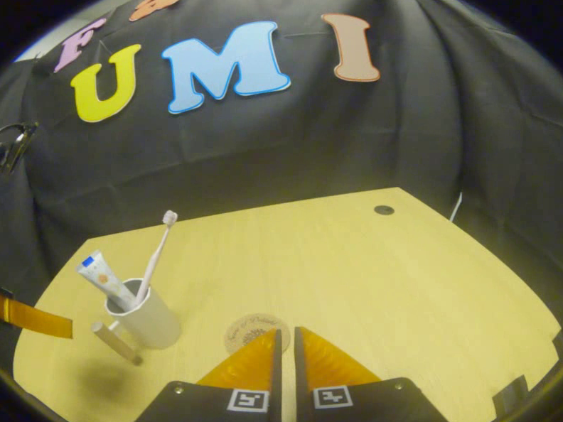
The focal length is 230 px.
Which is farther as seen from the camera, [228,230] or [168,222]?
[228,230]

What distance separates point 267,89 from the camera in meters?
0.538

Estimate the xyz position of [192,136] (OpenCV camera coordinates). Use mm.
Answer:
(-249, -245, 592)

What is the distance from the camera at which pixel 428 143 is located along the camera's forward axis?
588 millimetres

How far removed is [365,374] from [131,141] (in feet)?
2.610

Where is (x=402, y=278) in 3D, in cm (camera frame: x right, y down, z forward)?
(20.2, 12.3, 32.8)

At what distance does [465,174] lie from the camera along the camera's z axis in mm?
546

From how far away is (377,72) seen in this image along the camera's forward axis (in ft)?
1.728

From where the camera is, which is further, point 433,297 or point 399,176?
point 399,176

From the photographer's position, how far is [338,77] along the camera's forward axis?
53.4 cm

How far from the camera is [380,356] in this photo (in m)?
0.206

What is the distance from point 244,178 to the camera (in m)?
0.650

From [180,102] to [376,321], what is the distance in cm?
72.9

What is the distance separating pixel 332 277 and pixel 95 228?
2.901 feet

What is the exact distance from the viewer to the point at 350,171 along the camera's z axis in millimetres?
662

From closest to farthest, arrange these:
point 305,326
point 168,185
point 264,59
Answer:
1. point 305,326
2. point 264,59
3. point 168,185

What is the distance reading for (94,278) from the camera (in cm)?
20.3

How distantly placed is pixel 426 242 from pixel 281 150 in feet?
1.486

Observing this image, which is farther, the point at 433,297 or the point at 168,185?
the point at 168,185

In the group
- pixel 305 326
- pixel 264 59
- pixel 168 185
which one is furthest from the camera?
pixel 168 185

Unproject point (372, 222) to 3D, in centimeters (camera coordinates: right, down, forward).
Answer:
(21.5, 2.8, 51.5)

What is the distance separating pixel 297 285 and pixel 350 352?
157 mm

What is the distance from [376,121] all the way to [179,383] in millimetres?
744
